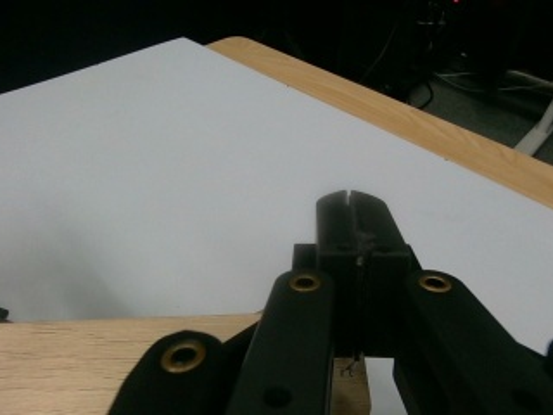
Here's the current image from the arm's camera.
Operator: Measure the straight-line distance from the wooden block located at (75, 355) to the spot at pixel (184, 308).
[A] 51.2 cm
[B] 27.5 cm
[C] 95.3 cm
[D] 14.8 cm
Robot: [D] 14.8 cm
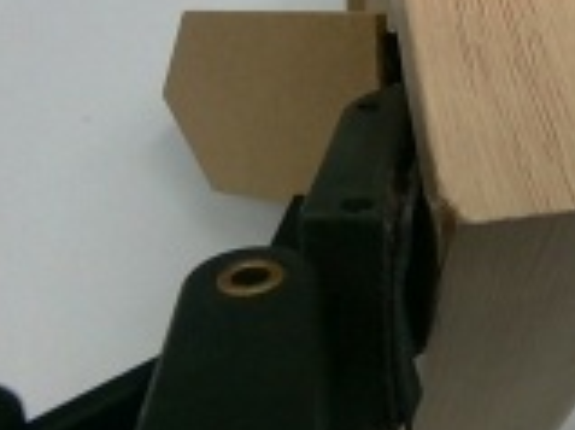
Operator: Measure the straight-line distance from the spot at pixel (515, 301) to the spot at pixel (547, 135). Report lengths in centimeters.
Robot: 1.7 cm
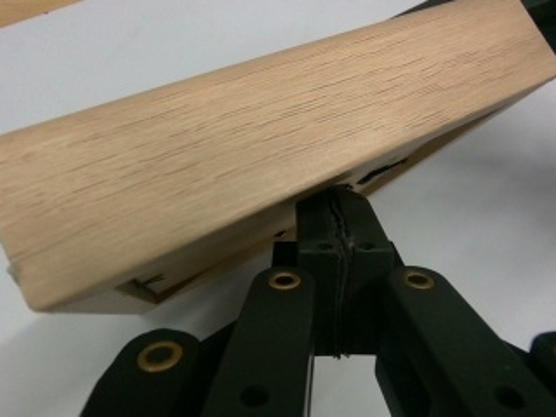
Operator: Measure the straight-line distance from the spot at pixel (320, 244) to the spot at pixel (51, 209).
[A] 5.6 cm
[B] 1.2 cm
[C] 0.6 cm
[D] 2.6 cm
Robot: [A] 5.6 cm
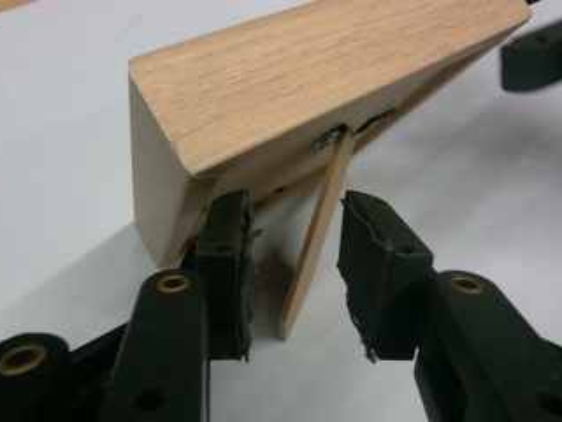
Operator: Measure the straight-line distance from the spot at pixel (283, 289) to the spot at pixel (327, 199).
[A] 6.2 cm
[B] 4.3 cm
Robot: [A] 6.2 cm
